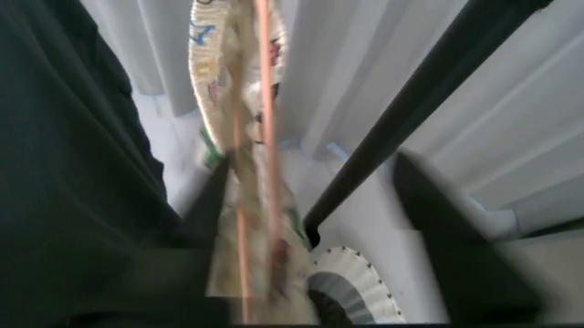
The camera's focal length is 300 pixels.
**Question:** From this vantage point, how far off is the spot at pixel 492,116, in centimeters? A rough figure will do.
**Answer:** 79

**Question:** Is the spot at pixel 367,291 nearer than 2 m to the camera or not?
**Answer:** Yes

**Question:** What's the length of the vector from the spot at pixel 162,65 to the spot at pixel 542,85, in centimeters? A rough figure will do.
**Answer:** 110

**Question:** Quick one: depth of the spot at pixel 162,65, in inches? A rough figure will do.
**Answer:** 40

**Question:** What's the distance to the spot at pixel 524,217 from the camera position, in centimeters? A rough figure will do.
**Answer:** 125

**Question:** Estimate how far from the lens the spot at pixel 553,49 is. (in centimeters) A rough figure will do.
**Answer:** 60

